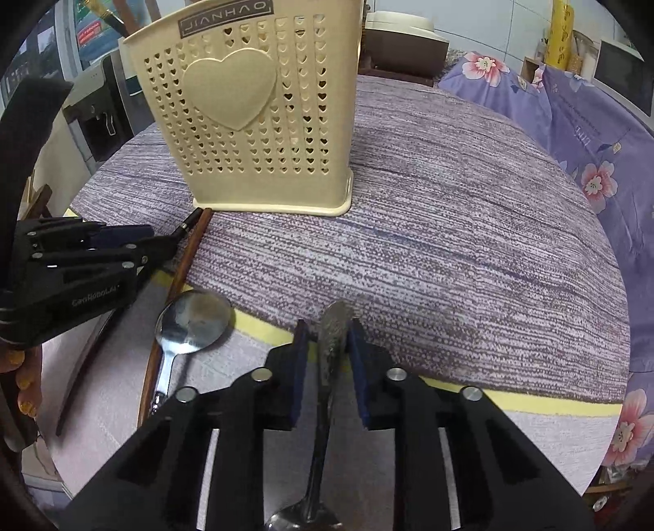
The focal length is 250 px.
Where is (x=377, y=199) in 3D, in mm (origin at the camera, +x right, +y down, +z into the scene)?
(38, -50, 189)

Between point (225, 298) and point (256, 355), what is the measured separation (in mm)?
40

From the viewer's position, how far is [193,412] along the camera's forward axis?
0.056 m

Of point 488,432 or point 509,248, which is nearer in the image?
point 488,432

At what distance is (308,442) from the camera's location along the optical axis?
0.315 feet

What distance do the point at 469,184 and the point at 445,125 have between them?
14.6 centimetres

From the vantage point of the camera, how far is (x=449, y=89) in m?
0.499

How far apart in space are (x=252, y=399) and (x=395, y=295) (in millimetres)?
101

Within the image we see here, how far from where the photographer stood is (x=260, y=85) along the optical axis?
0.102 metres

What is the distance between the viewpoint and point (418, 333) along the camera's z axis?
0.127 metres

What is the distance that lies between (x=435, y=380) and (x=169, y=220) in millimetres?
228

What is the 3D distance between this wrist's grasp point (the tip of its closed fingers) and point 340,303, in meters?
0.017

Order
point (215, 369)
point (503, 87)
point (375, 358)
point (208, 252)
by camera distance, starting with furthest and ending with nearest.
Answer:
1. point (503, 87)
2. point (208, 252)
3. point (215, 369)
4. point (375, 358)

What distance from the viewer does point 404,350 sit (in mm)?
122

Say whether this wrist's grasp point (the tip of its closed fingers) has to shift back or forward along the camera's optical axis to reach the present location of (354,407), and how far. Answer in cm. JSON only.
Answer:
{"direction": "back", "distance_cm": 2.3}

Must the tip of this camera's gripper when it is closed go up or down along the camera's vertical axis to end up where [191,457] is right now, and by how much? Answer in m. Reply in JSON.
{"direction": "down", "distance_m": 0.016}

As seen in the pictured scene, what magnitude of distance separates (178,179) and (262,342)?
202 millimetres

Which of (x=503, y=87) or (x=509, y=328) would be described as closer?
(x=509, y=328)

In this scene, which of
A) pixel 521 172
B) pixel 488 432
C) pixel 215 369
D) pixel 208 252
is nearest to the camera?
pixel 488 432

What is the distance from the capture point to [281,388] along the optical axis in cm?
7.3

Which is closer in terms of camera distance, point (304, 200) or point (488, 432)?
point (488, 432)

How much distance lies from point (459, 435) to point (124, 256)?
16.1 centimetres

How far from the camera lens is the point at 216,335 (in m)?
0.122

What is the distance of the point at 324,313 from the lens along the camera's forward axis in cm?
12.8

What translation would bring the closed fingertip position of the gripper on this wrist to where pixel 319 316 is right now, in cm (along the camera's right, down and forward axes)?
(-0.5, -0.8, 0.6)

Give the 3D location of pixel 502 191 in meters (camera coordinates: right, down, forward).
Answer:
(0.173, -0.071, 0.198)

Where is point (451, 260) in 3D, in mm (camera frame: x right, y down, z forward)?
(83, -2, 154)
